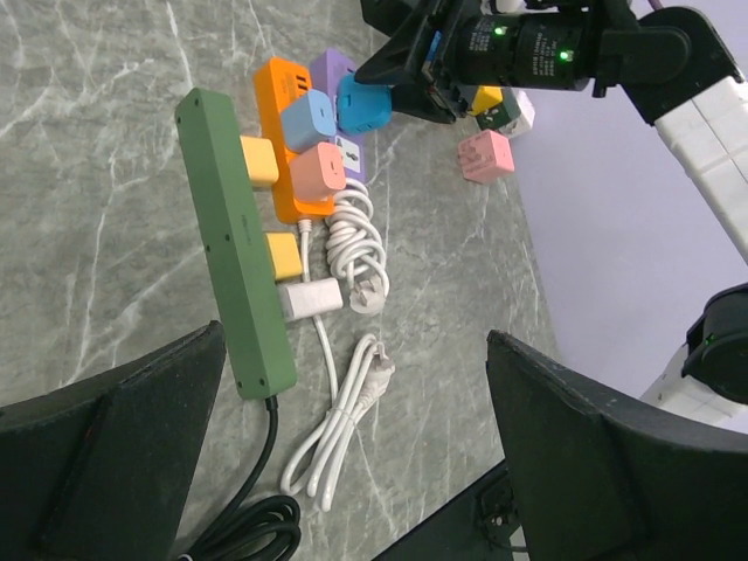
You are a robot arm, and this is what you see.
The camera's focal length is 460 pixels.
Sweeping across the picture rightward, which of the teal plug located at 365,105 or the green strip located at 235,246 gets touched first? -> the green strip
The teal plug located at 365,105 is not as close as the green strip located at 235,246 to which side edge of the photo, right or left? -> left
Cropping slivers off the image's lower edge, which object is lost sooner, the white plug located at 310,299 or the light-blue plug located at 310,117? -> the white plug
